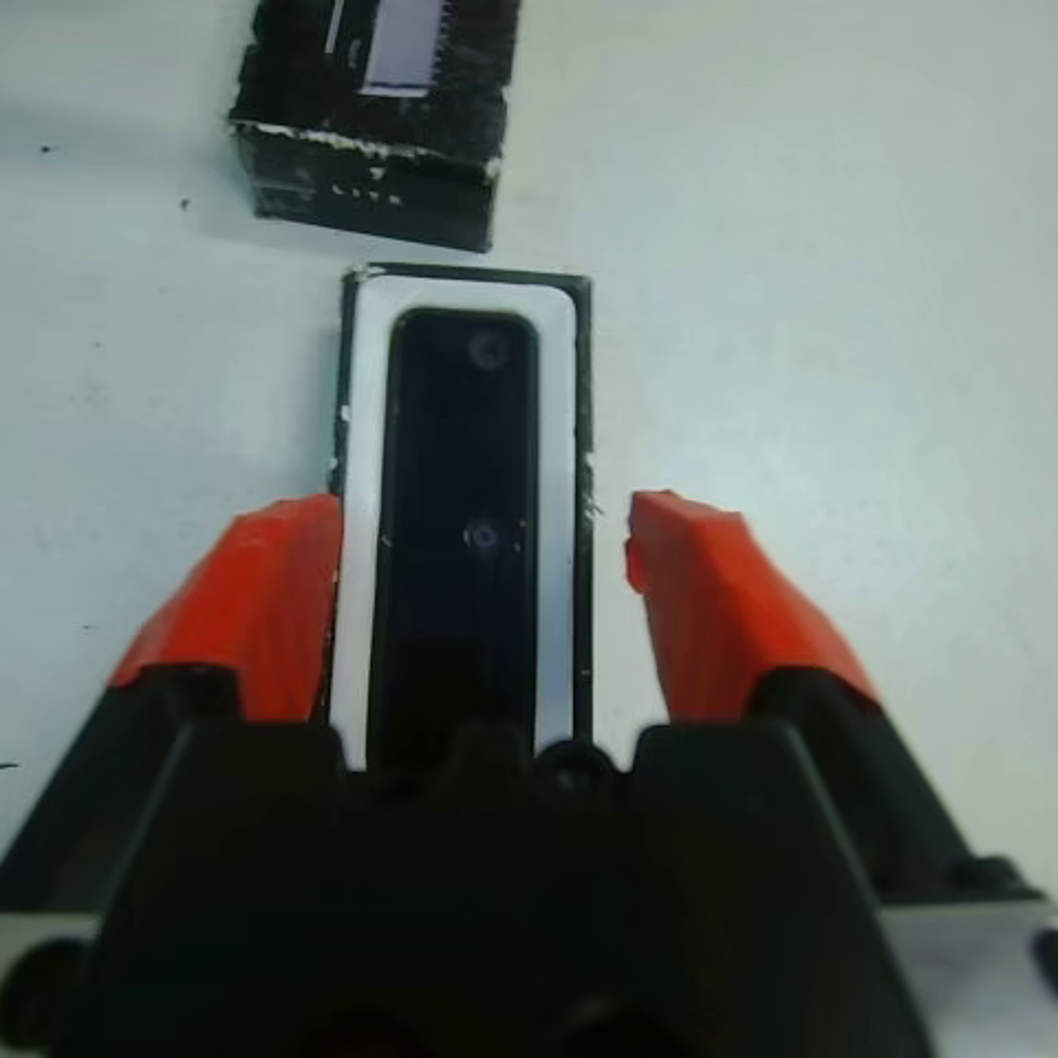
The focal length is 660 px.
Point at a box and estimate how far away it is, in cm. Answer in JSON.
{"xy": [366, 120], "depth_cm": 12.8}
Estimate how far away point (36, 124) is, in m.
0.148
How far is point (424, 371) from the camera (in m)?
0.125
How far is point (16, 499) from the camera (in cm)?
13.4
